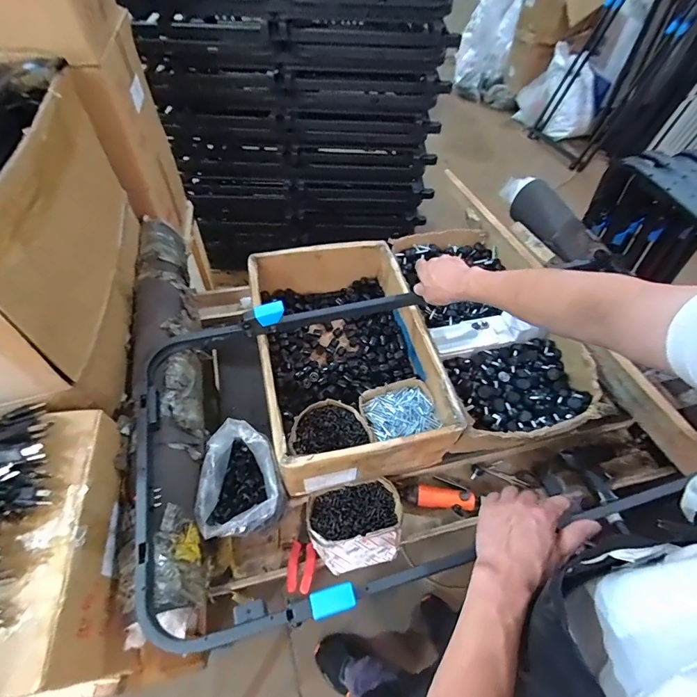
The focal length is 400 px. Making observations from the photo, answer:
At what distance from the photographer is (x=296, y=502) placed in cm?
80.9

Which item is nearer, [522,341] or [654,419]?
[654,419]

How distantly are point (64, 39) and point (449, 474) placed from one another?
44.13 inches

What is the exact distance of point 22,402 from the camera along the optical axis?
59.6 centimetres

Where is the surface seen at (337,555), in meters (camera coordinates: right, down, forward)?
(-0.019, 0.365, 0.701)

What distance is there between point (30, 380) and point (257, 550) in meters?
0.49

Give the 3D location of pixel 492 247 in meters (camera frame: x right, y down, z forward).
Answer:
(0.397, -0.280, 1.097)

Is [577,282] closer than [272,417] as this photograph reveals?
Yes

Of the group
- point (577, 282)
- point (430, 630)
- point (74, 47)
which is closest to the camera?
point (577, 282)

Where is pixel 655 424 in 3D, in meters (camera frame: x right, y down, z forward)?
(0.619, 0.153, 0.799)

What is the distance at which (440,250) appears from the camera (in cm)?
112.2

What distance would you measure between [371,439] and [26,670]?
21.95 inches

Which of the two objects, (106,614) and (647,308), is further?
(106,614)

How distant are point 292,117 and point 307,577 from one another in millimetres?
1400

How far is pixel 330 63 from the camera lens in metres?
1.26

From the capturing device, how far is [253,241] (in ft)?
5.96

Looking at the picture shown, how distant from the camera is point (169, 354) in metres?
0.74

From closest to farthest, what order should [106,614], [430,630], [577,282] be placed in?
[577,282] < [106,614] < [430,630]

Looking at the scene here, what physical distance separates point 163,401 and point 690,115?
275.1cm

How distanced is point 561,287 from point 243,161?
1.42 metres

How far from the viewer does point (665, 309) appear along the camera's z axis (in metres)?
0.41

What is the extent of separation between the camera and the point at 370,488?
79.0 cm

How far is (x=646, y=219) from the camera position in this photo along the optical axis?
101.7 centimetres
